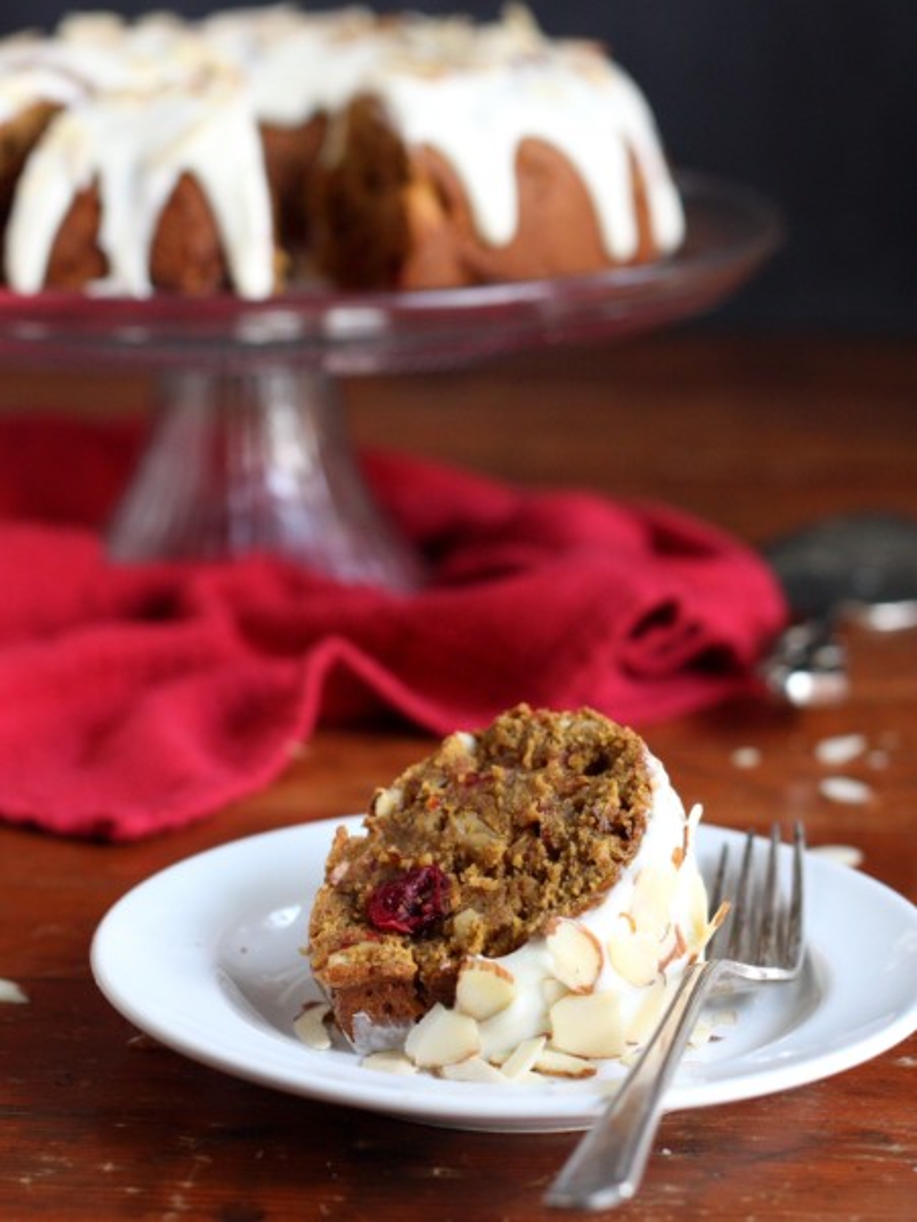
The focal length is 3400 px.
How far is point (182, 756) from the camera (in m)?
0.992
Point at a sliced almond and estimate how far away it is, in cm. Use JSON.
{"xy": [575, 956], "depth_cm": 72.7}
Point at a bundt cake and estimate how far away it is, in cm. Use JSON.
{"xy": [512, 897], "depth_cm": 75.2}
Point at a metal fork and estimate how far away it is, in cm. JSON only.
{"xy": [728, 962], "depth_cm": 75.7}
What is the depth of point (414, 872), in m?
0.762
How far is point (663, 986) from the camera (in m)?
0.738
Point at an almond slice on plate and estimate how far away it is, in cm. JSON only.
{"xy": [587, 1025], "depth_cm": 72.2}
